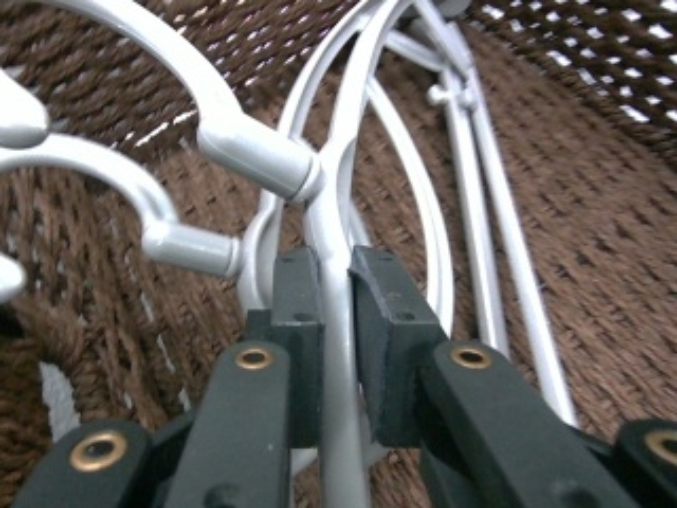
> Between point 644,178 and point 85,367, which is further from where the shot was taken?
Point 644,178.
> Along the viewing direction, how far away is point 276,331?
75 mm.
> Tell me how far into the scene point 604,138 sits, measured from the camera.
230 mm.
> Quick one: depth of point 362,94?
147 mm.
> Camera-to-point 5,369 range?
96 mm.
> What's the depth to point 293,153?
102 mm.
